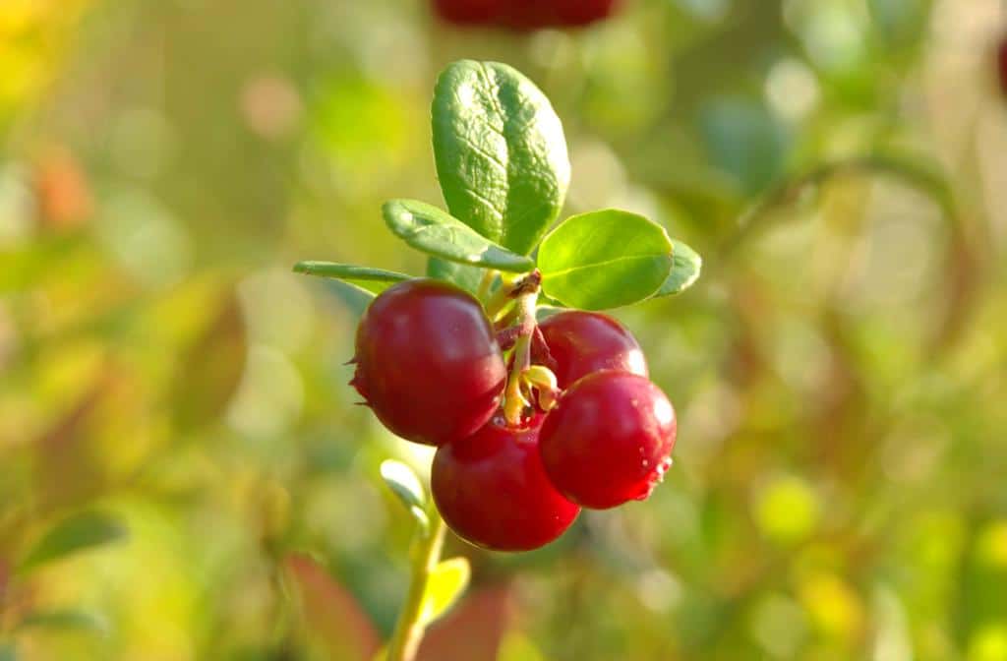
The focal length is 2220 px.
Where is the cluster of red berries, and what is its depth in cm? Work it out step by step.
Position in the image: (472, 433)
Endpoints: (358, 339), (660, 479)
Span in pixels = √((660 − 358)² + (479 − 339)²) = 333 px
Real span ≈ 1.9 cm
Depth = focal length × real span / span in pixels = 2220 × 1.9 / 333 = 12.7 cm
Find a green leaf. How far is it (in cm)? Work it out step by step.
Position in the image: (500, 152)
Endpoints: (467, 59), (530, 251)
Span in pixels = √((530 − 467)² + (251 − 59)²) = 202 px
Real span ≈ 1.2 cm
Depth = focal length × real span / span in pixels = 2220 × 1.2 / 202 = 13.2 cm
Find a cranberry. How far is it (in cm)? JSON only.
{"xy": [429, 362], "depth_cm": 12.2}
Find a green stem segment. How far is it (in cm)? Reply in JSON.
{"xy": [520, 357], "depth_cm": 12.7}
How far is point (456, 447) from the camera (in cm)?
12.8
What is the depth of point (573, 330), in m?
0.130
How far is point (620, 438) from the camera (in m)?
0.123
